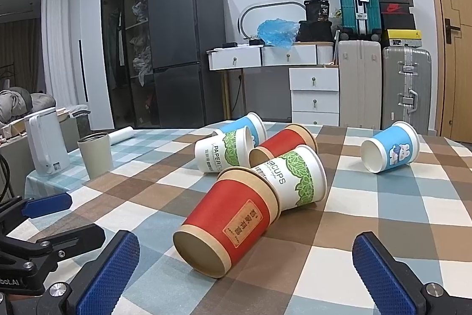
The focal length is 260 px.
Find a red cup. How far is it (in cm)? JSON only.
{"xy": [239, 207], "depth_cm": 22.2}
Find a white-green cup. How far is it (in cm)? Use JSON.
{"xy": [296, 174], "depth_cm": 28.4}
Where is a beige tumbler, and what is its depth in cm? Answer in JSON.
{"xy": [96, 152], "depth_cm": 61.8}
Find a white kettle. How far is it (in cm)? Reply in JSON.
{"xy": [49, 155], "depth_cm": 74.2}
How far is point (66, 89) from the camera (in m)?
3.193
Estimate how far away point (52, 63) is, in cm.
284.7
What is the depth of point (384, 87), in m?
1.531
